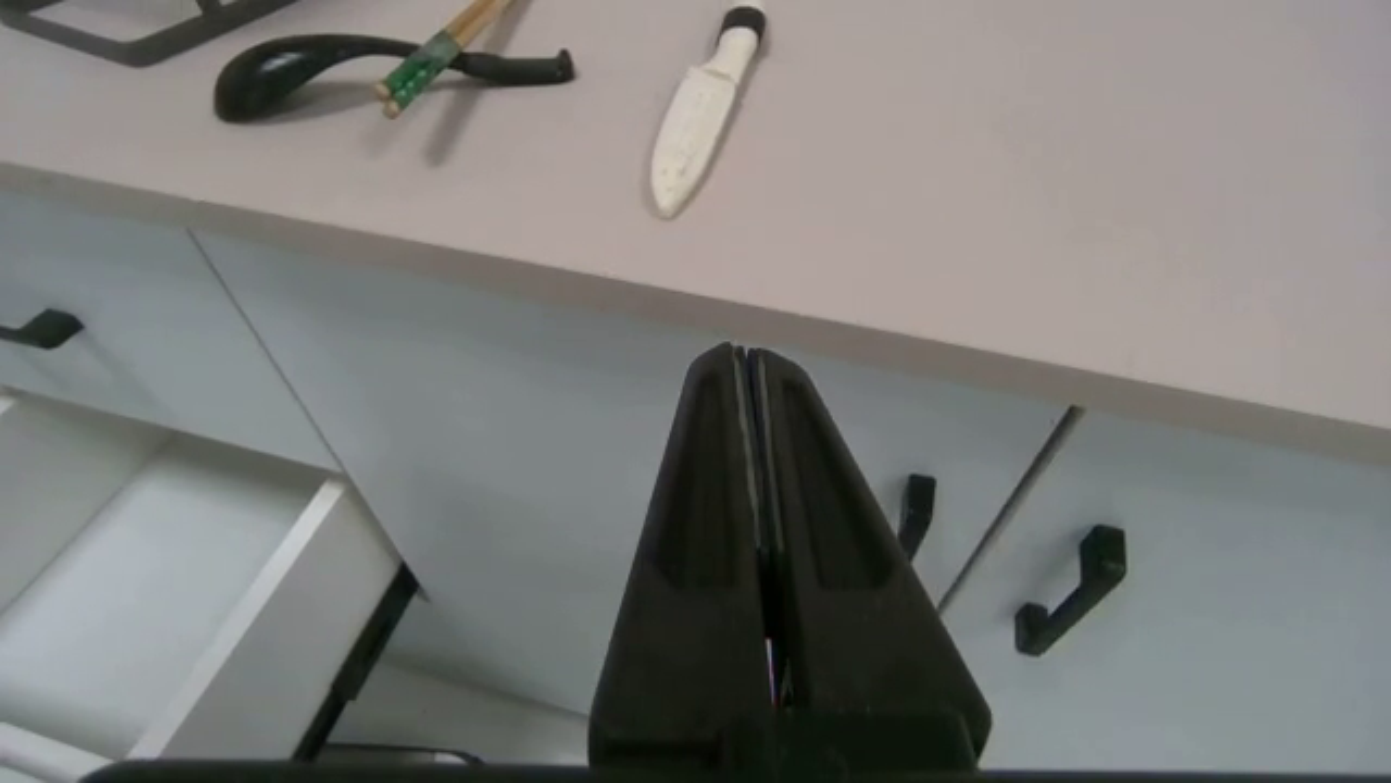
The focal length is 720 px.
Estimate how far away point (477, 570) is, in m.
0.597
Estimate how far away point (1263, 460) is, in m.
0.301
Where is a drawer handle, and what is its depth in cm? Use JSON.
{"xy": [55, 325], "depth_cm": 41.5}
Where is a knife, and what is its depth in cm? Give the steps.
Pixel: (707, 94)
Edge pixels: (676, 94), (729, 115)
Span in the image = √((729 - 676)² + (115 - 94)²) = 57 px
Actual span ≈ 2.9 cm
Depth = focal length × actual span / span in the image = 720 × 2.9 / 57 = 36.6 cm
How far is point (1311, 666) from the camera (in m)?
0.415
